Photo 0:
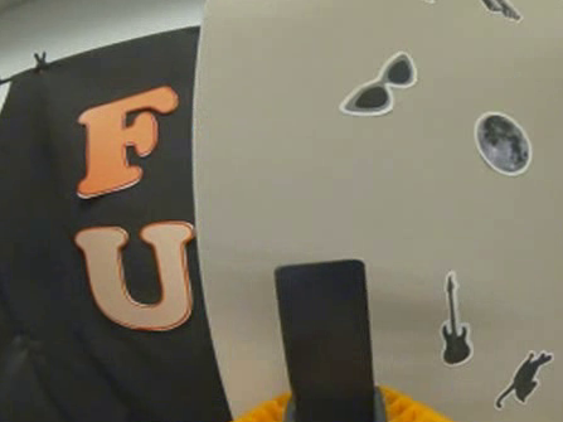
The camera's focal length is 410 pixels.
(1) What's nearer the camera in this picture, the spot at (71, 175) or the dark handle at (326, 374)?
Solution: the dark handle at (326, 374)
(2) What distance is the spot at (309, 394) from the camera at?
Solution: roughly 4.7 inches
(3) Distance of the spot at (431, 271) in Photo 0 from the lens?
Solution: roughly 5.5 inches
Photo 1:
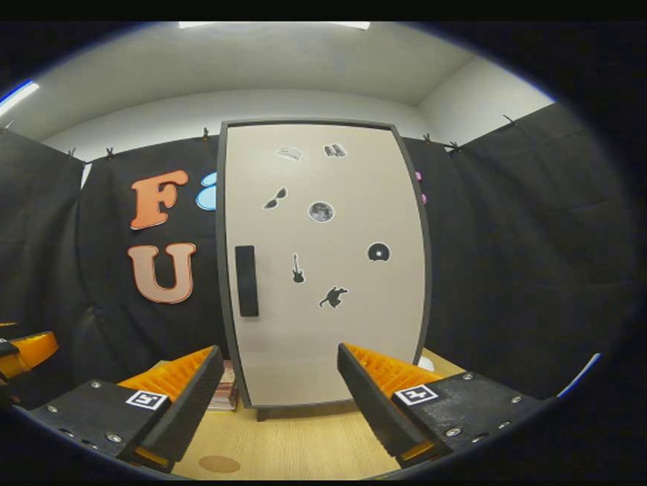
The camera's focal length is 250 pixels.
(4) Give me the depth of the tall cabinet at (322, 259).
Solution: roughly 16.3 inches
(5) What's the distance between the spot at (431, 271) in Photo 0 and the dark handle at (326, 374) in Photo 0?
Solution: roughly 2.3 inches
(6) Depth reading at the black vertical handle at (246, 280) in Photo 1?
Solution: roughly 14.6 inches
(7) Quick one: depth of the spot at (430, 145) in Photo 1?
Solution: roughly 47.4 inches
